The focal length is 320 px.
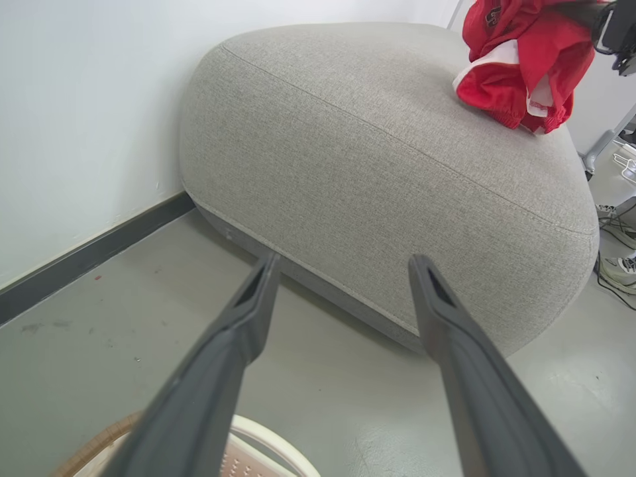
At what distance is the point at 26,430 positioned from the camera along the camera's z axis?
337 millimetres

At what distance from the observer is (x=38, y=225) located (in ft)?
1.274

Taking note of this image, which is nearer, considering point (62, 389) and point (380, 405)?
point (62, 389)

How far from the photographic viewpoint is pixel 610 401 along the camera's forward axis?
1.838 feet

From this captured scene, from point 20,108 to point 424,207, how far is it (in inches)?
16.15

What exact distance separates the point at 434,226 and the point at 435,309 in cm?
27.0

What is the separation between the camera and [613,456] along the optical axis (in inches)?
18.87

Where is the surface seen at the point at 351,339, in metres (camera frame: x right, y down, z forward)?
(0.057, 0.169, 0.518)

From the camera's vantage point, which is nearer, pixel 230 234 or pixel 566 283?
pixel 566 283

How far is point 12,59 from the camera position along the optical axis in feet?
0.946

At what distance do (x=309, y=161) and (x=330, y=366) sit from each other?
0.996 feet

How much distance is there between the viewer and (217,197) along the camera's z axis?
460 mm

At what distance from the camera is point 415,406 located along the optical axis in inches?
18.24

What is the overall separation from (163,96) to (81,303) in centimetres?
30.2

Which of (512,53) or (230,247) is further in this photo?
(230,247)

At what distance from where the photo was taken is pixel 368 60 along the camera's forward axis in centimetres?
42.1

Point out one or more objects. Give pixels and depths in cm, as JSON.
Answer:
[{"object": "seat", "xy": [382, 165], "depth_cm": 34.8}, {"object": "dark baseboard", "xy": [51, 279], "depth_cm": 43.2}]

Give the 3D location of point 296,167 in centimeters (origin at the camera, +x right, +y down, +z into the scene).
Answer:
(-2.3, -8.3, 38.4)
